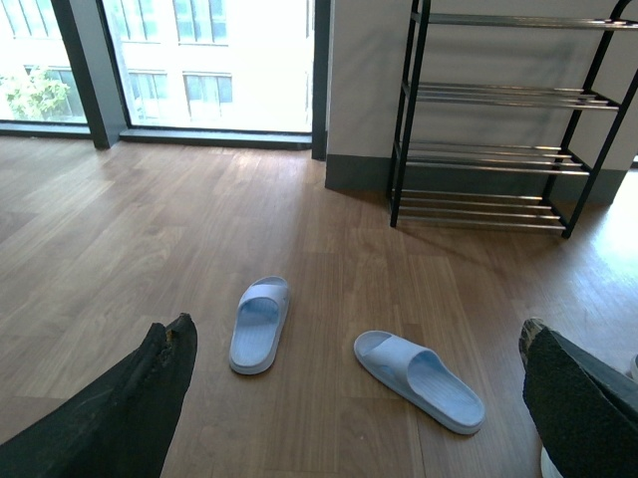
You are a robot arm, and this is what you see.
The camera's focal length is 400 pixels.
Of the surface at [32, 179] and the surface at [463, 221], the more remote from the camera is the surface at [32, 179].
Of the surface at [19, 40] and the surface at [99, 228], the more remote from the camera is the surface at [19, 40].
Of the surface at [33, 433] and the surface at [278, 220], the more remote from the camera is the surface at [278, 220].
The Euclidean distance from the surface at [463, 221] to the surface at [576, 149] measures 43.9 cm.
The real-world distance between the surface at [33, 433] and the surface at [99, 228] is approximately 116.7 cm.
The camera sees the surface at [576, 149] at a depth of 119.2 cm.
